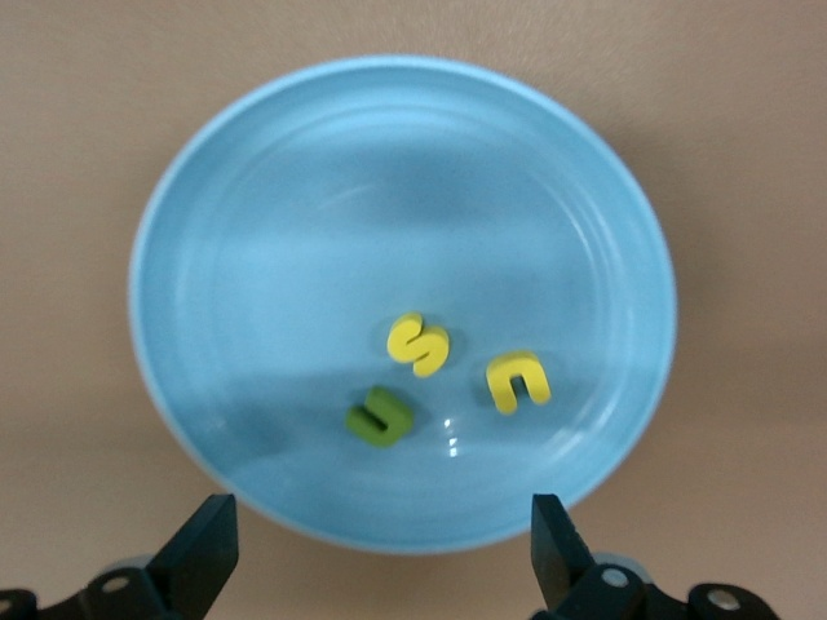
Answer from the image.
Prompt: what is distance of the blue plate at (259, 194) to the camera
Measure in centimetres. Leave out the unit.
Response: 18.2

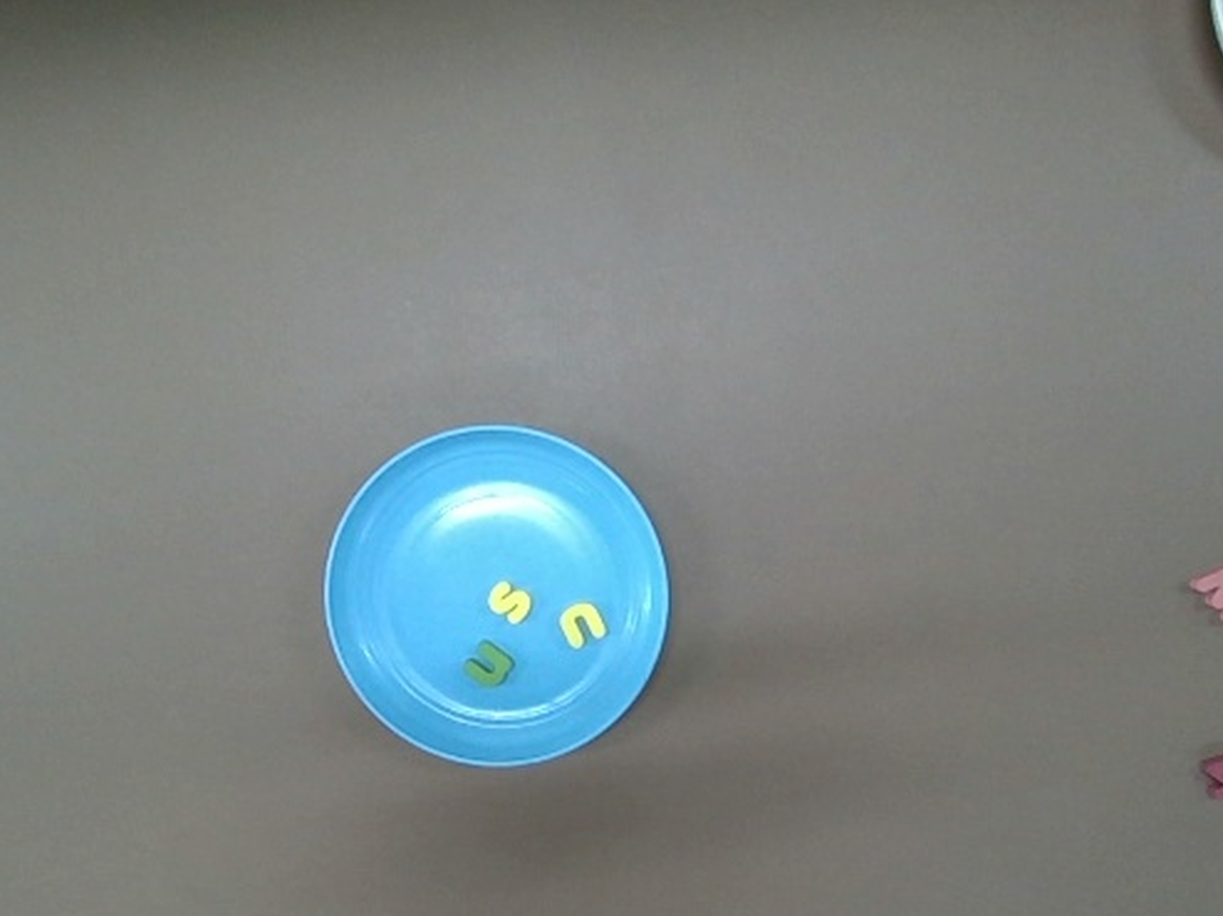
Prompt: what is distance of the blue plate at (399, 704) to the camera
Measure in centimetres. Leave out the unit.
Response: 57.0

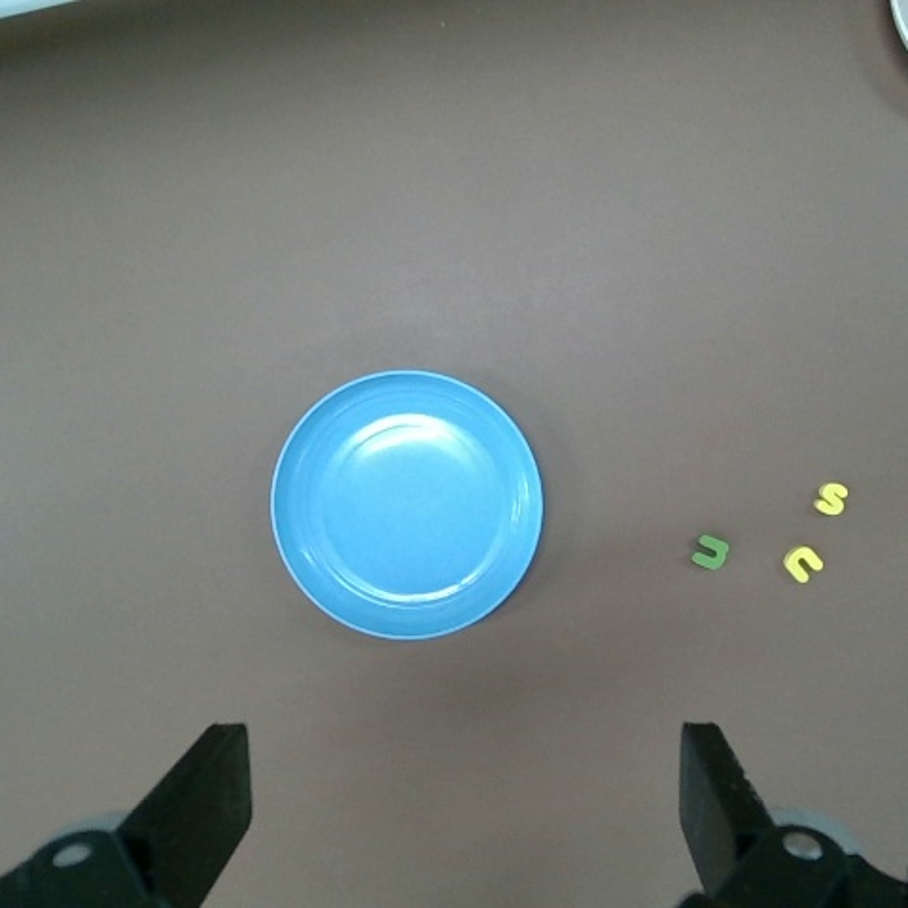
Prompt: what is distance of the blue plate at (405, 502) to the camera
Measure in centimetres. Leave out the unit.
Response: 55.3

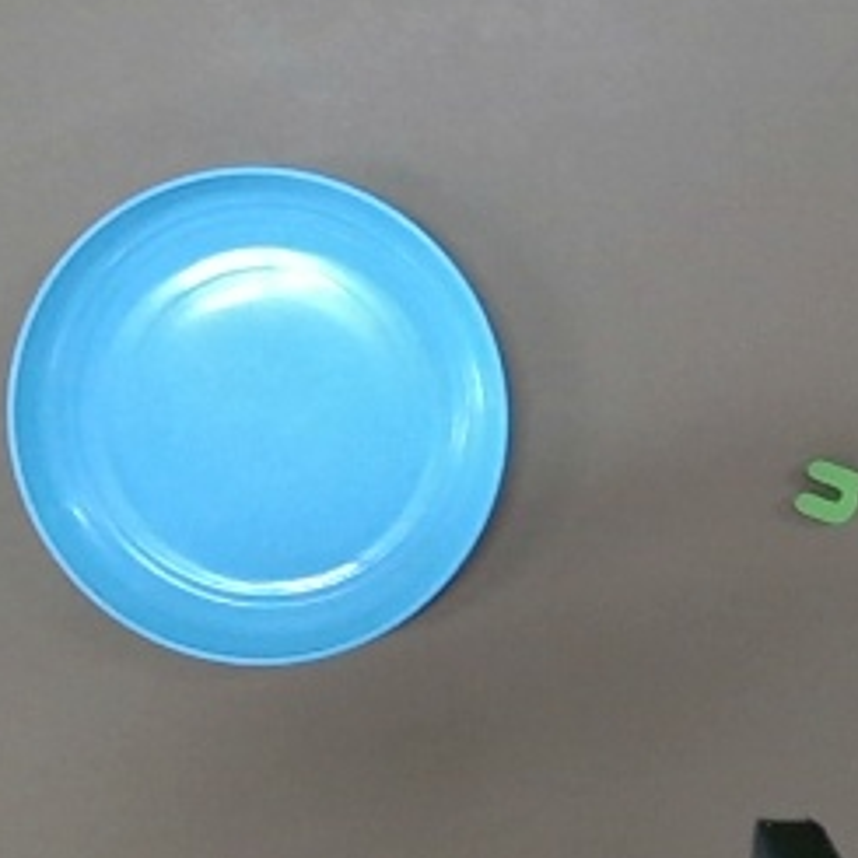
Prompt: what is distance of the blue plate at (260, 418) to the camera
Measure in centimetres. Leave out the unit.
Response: 55.3

